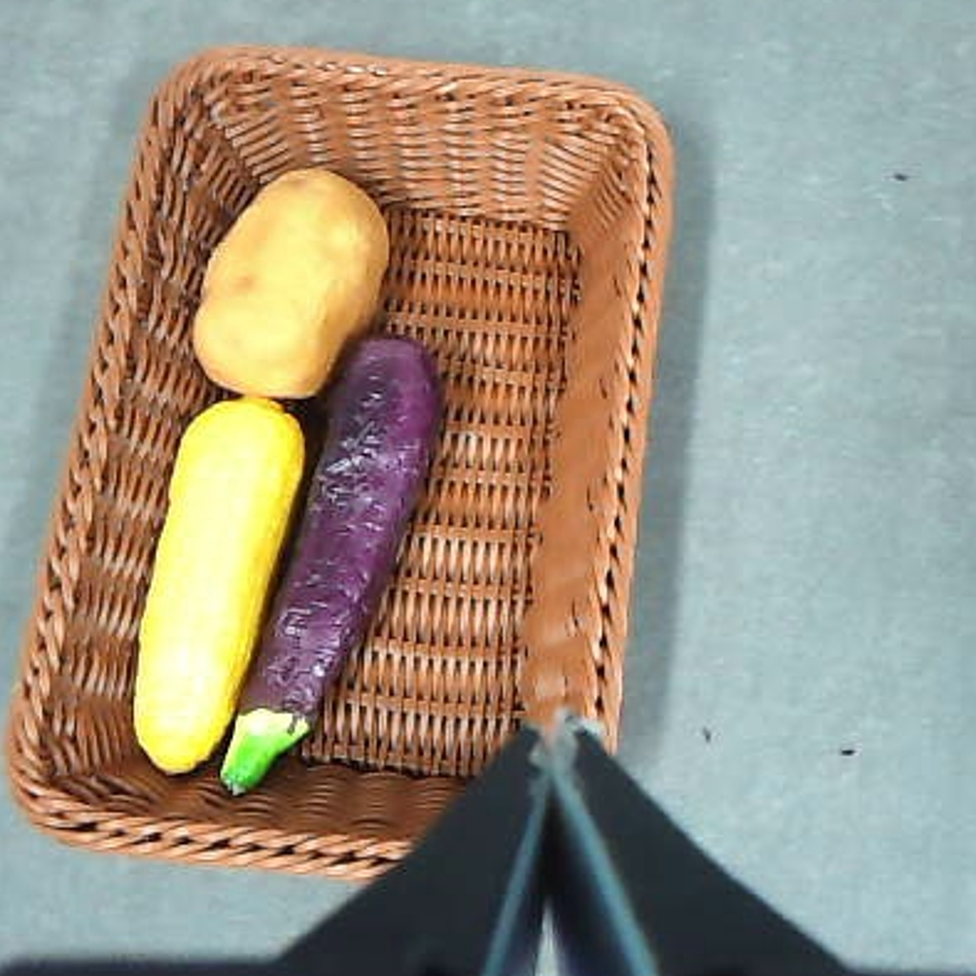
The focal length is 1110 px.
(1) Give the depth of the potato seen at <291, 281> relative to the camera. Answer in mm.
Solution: 395 millimetres
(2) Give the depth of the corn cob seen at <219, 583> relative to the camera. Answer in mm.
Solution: 379 millimetres
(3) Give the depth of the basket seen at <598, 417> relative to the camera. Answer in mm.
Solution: 405 millimetres
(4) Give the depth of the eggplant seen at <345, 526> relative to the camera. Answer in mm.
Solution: 390 millimetres
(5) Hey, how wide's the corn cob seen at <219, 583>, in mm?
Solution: 39 millimetres
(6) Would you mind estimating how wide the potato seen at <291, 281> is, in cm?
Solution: 5.9 centimetres
